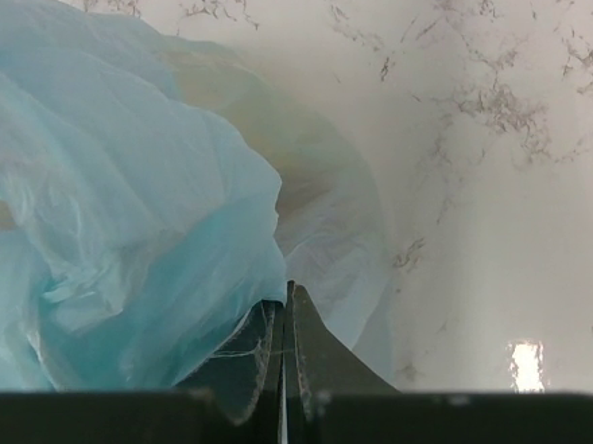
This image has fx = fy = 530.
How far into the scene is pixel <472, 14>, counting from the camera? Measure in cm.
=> I'd estimate 28 cm.
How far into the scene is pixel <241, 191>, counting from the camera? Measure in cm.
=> I'd estimate 14 cm.
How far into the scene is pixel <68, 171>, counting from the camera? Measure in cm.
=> I'd estimate 12 cm.
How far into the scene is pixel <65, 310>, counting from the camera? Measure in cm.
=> I'd estimate 11 cm.
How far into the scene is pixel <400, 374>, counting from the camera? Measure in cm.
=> I'd estimate 27 cm.
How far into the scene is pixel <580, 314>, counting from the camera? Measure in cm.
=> I'd estimate 25 cm.
